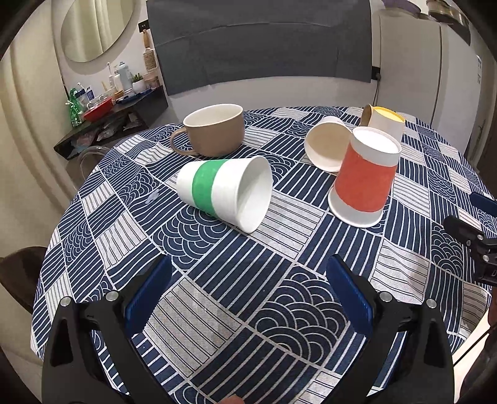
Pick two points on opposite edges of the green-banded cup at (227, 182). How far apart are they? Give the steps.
True size ≈ 10.3 cm
Opposite edges: (189, 163), (269, 203)
Size in the image = sqrt((269 - 189)^2 + (203 - 163)^2) = 89 px
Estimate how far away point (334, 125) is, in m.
0.22
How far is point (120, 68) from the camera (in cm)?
64.8
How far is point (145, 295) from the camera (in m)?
0.07
